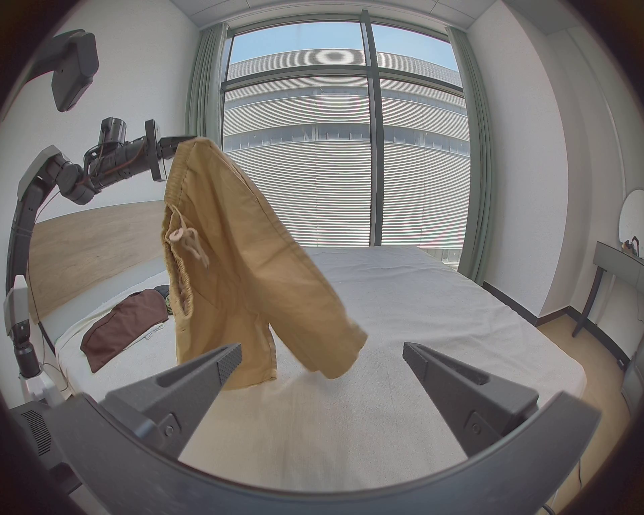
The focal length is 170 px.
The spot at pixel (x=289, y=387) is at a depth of 31.5 cm.
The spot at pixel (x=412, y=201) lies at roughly 134.3 cm from the camera.
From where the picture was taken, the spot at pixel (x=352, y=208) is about 149.7 cm away.
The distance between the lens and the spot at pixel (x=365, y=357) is 38.1 cm.
